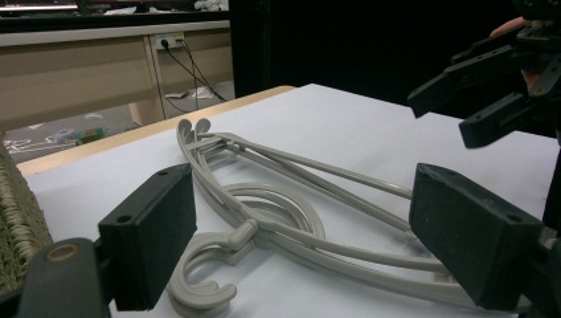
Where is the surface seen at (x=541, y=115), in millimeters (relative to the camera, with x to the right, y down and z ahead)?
(177, -29, 193)

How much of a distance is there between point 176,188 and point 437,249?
8.1cm

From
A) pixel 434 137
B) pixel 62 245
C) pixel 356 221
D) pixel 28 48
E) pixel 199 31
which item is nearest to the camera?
pixel 62 245

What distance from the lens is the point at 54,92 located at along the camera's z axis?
1.434m

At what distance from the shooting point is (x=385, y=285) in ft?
0.754

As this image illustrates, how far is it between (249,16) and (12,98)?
1.201m

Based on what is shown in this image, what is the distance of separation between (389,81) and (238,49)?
85.8 cm

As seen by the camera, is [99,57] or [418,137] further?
[99,57]

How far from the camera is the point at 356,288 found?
0.239m

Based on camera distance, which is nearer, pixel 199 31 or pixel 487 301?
pixel 487 301

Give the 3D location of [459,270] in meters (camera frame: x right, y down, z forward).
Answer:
(0.049, 0.031, 0.078)

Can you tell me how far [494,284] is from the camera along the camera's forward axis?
68 mm

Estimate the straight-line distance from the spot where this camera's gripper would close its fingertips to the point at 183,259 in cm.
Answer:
17.1

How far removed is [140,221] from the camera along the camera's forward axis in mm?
65

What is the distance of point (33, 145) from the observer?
1.902m

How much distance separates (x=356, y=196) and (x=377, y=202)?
0.040m

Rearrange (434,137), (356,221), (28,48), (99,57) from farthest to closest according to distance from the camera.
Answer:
(99,57) → (28,48) → (434,137) → (356,221)

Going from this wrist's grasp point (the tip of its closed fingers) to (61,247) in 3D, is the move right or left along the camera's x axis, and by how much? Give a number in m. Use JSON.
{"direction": "left", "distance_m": 0.057}

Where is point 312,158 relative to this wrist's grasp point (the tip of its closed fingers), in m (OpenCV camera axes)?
(0.038, -0.009, 0.312)

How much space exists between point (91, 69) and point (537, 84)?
1791 mm

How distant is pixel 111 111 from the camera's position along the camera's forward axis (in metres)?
2.352

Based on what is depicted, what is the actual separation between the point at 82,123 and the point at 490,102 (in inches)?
98.78

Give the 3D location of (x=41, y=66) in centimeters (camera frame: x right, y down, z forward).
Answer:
(-114.0, -44.1, 135.9)

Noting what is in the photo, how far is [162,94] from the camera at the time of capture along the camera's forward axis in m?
1.764

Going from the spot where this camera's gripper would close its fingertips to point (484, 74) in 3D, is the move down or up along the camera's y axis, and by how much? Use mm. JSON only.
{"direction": "up", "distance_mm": 81}

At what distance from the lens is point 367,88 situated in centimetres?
119.1

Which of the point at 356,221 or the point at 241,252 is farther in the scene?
the point at 356,221
